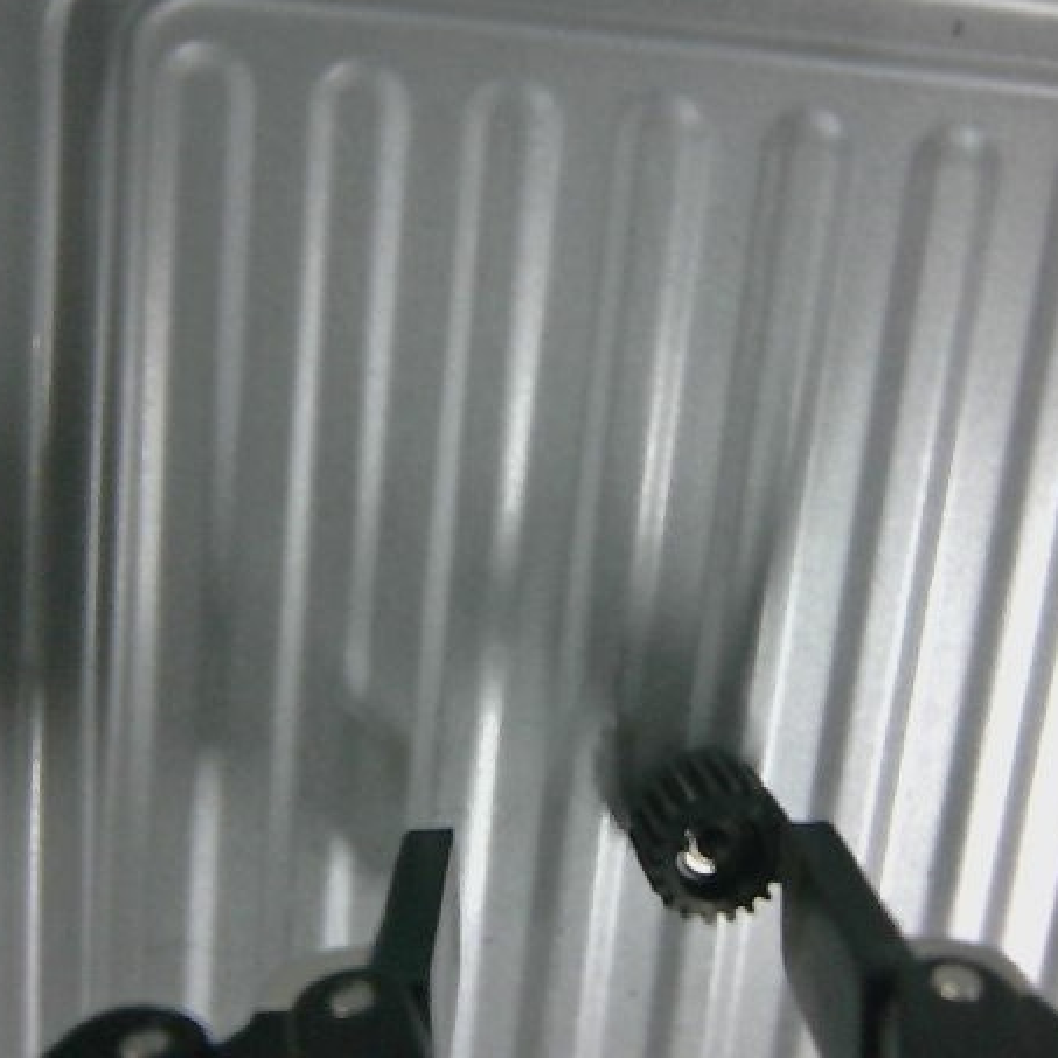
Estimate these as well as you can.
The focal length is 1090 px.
the small black toothed bearing gear at <704, 823>, width
approximately 0.8 in
